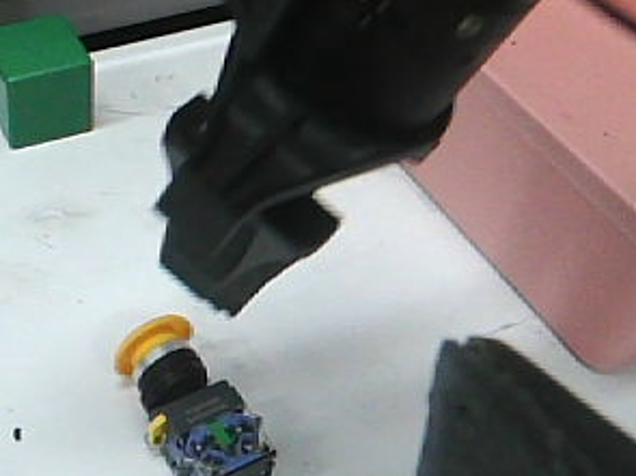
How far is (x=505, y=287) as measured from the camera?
0.531 m

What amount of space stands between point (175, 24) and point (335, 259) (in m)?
0.207

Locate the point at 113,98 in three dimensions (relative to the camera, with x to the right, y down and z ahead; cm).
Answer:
(-11.7, -8.0, 59.6)

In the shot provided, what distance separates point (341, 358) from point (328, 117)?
0.228 metres

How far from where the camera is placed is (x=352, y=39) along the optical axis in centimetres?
26.3

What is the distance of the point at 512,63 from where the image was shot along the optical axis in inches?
26.34

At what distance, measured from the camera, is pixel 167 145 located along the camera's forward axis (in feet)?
0.982

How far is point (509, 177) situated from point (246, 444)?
0.587 feet

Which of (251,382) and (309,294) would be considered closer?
(251,382)

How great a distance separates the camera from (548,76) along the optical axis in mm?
663

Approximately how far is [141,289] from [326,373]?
0.313 ft

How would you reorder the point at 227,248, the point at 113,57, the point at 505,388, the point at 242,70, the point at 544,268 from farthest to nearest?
1. the point at 113,57
2. the point at 544,268
3. the point at 227,248
4. the point at 242,70
5. the point at 505,388

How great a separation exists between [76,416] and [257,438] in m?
0.081

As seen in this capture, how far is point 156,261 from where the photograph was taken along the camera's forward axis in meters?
0.513

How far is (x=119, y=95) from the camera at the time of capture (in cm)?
59.8

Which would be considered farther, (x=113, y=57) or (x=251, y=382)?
(x=113, y=57)

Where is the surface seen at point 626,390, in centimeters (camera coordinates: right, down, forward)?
(13.3, 6.6, 49.6)

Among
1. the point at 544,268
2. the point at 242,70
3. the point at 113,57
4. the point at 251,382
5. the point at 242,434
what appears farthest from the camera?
the point at 113,57

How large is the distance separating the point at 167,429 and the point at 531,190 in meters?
0.196

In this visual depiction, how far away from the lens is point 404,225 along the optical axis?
1.815ft

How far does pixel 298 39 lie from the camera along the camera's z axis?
0.268m

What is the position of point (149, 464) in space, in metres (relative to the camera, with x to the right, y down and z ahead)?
(-0.069, 0.092, 0.434)

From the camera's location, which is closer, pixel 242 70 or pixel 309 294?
pixel 242 70
